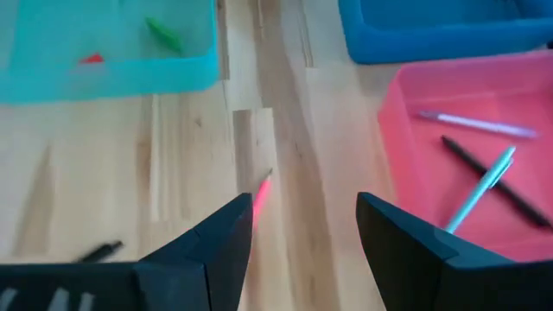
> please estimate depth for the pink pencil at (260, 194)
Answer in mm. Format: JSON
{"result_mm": 283}
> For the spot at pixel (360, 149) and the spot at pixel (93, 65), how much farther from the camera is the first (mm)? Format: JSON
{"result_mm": 56}
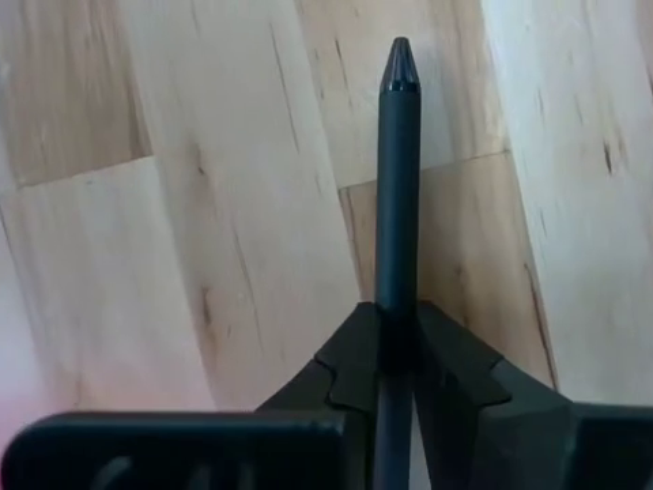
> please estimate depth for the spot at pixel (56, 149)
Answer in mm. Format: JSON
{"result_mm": 107}
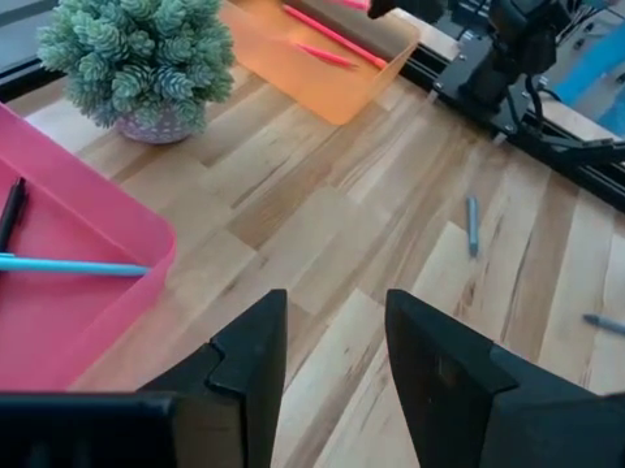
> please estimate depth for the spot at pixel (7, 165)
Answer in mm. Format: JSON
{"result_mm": 352}
